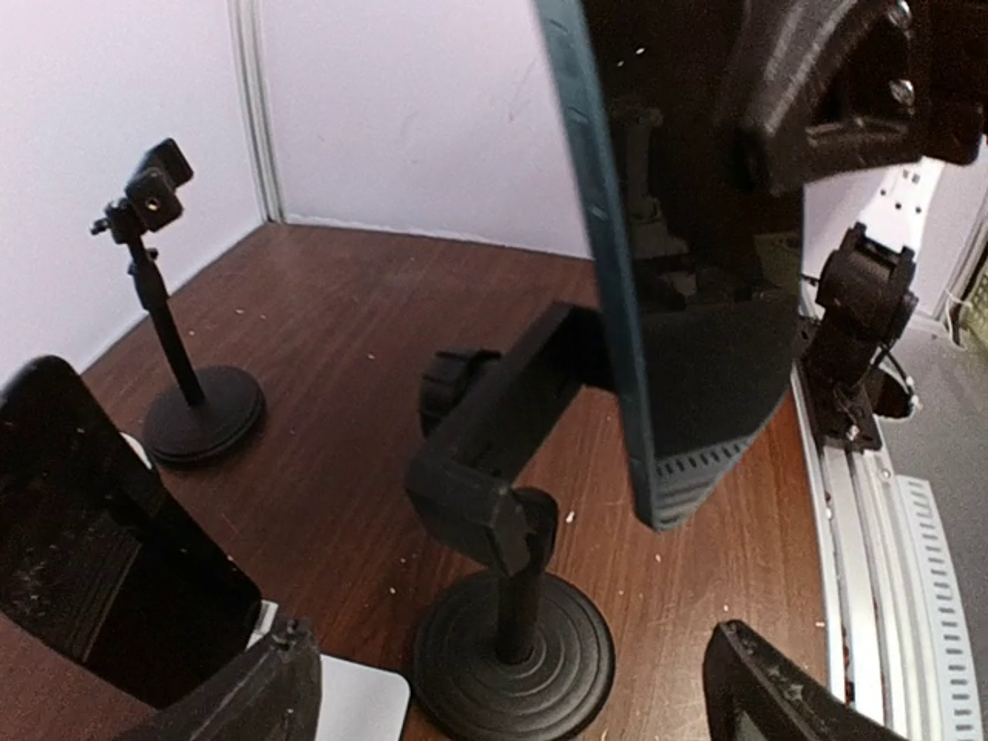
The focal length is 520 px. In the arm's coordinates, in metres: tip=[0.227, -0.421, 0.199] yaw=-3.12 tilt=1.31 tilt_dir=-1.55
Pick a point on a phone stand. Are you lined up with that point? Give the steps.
Phone stand: at (510, 463)
Where the gripper would land if lowered vertically: below the picture
Offset right in the picture ≈ -0.001 m
Offset up in the picture ≈ 0.045 m
Picture right, in the arm's axes = (cos(yaw), sin(yaw)) = (cos(-3.12), sin(-3.12)) = (-1.000, -0.022)
Picture up, in the arm's axes = (-sin(yaw), cos(yaw)) = (0.022, -1.000)
Move = offset right × picture right + offset up × picture up = -0.001 × (-1.000, -0.022) + 0.045 × (0.022, -1.000) = (0.002, -0.045) m
New position = tip + move = (0.227, -0.421) + (0.002, -0.045) = (0.229, -0.466) m
Distance to move = √(0.002² + (-0.045)²) = 0.045 m
Lined up (within 0.02 m)? 0.045 ≥ 0.02, so no
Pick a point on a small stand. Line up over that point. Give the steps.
Small stand: at (201, 420)
Where the gripper would land if lowered vertically: below the picture
Offset right in the picture ≈ -0.247 m
Offset up in the picture ≈ 0.224 m
Picture right, in the arm's axes = (cos(yaw), sin(yaw)) = (cos(-3.12), sin(-3.12)) = (-1.000, -0.022)
Picture up, in the arm's axes = (-sin(yaw), cos(yaw)) = (0.022, -1.000)
Move = offset right × picture right + offset up × picture up = -0.247 × (-1.000, -0.022) + 0.224 × (0.022, -1.000) = (0.252, -0.219) m
New position = tip + move = (0.227, -0.421) + (0.252, -0.219) = (0.479, -0.640) m
Distance to move = √(0.252² + (-0.219)²) = 0.334 m
Lined up before moving (within 0.02 m)? 0.334 ≥ 0.02, so no
